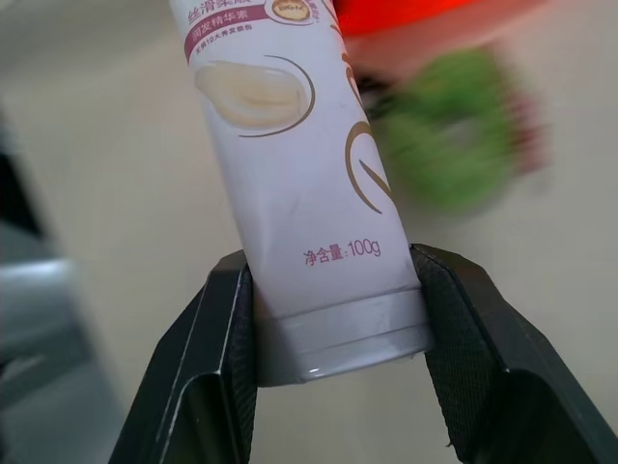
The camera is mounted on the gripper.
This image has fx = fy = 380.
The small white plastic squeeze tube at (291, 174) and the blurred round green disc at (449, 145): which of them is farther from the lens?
The blurred round green disc.
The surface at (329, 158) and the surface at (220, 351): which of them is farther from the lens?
The surface at (329, 158).
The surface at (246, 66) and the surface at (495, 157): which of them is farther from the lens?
The surface at (495, 157).
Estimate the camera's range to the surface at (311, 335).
74 mm.
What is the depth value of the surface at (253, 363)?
76 mm.
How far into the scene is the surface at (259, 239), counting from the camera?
82 mm.
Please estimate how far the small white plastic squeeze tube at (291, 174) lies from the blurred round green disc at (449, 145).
105 mm.
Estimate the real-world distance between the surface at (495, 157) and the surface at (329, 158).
105 mm.
